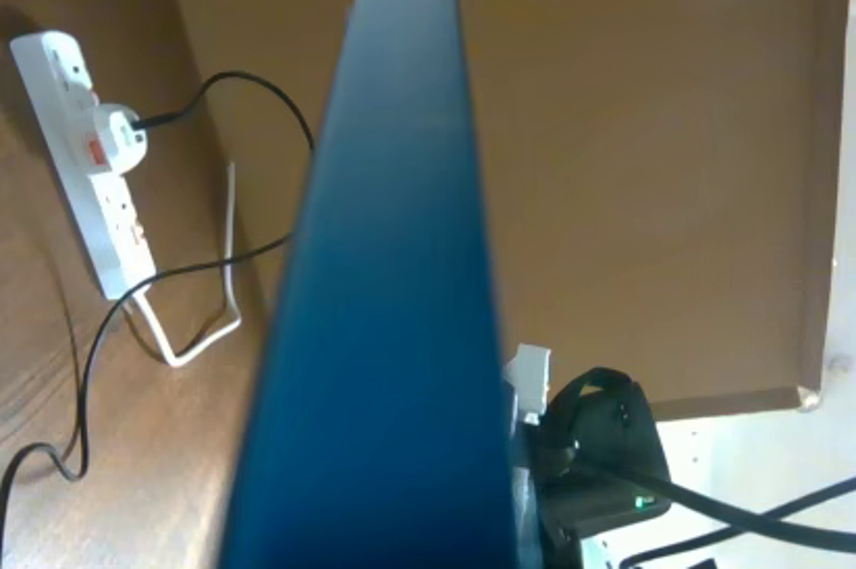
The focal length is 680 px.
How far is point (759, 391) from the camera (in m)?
1.014
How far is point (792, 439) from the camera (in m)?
2.909
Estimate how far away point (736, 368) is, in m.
1.002
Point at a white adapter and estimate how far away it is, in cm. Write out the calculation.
Location: (94, 142)
Edge pixels: (56, 32), (146, 277)
Apparent size = sqrt((146 - 56)^2 + (277 - 32)^2) = 261 px
Physical size: about 19.8 cm
Depth = focal length * physical size / apparent size = 680 * 19.8 / 261 = 51.6 cm
